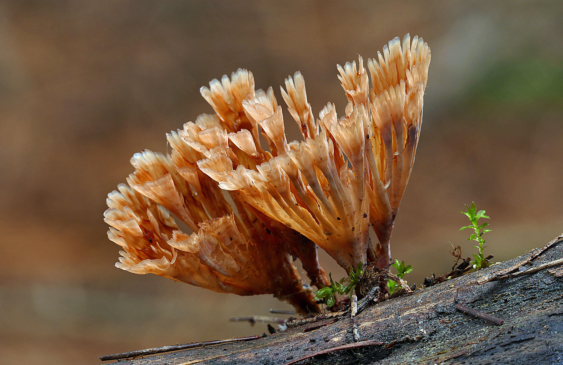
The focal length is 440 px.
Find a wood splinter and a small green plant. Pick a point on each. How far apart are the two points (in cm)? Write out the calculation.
Wood splinter: pixel (174, 347), depth ≈ 7.0 cm
Small green plant: pixel (477, 235), depth ≈ 7.6 cm
Offset across the image ≈ 5.3 cm
Depth offset = 7.6 - 7.0 = 0.6 cm
Straight-line distance = sqrt(offset across the image^2 + depth offset^2) = sqrt(5.3^2 + 0.6^2) = 5.3 cm
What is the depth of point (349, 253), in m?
0.08
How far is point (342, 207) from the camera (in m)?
0.07
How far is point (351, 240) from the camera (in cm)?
7.4
